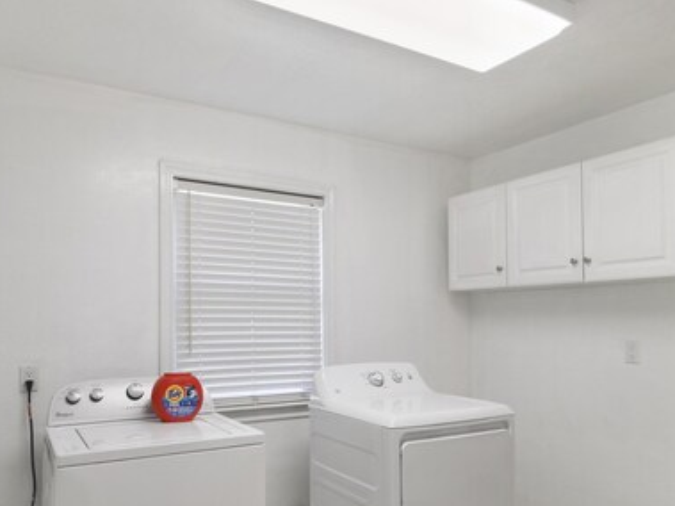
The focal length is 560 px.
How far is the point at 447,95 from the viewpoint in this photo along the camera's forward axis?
282 centimetres

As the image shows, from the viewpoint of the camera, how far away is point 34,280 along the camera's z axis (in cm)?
232

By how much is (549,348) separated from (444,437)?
137cm

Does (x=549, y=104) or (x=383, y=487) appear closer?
(x=383, y=487)

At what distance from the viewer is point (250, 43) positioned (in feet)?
7.32

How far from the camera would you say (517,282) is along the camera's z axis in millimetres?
3109

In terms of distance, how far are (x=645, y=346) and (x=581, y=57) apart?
4.66ft

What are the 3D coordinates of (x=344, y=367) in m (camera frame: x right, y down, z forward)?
(0.03, 0.58, 2.78)

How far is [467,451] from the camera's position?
7.24 feet

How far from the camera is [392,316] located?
340 centimetres

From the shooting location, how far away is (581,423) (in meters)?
3.07

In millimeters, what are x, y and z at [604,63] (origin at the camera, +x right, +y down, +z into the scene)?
(1120, -793, 2511)

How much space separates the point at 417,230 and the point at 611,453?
1.63 metres

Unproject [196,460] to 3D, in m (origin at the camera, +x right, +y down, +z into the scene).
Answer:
(-0.47, 0.69, 1.76)

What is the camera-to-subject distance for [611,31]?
2.24 metres

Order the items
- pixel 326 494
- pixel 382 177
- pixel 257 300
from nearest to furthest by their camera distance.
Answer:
pixel 326 494
pixel 257 300
pixel 382 177

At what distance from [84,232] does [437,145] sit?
218cm

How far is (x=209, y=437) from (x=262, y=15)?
58.8 inches

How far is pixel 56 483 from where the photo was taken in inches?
62.0

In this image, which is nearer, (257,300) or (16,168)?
(16,168)

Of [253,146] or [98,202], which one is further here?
[253,146]

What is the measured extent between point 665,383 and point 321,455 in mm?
1677

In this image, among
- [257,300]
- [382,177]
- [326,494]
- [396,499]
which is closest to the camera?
[396,499]
